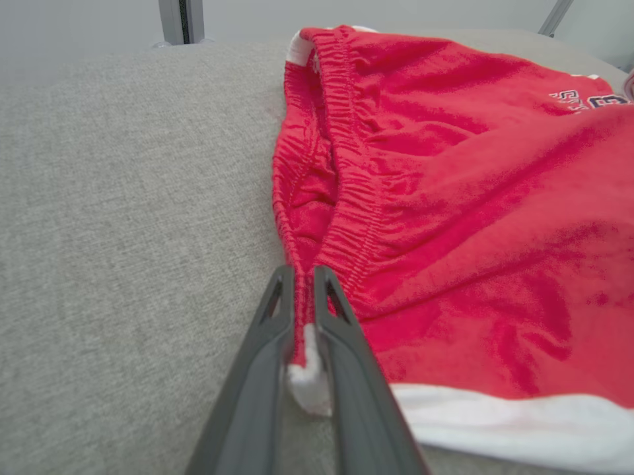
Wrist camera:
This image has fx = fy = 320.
depth at the point at (207, 70) (cm): 21.9
foreground pick, the point at (384, 180) vs the point at (451, 326): point at (451, 326)
spatial distance the point at (207, 70) to the point at (598, 260) (cm): 23.8
farther from viewpoint the point at (24, 44) vs the point at (224, 177): point at (24, 44)
camera-to-point at (231, 264) distance (cm): 11.7
depth to the point at (598, 260) (cm): 12.1
